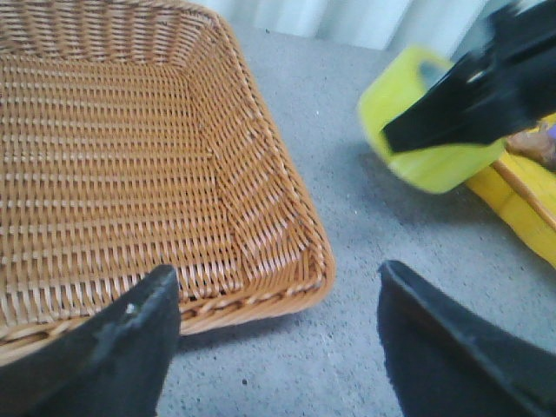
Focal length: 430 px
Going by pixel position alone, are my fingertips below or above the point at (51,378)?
above
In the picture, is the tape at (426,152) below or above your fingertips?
above
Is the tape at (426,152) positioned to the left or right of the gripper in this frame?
right
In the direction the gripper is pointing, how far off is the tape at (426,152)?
approximately 19.9 cm
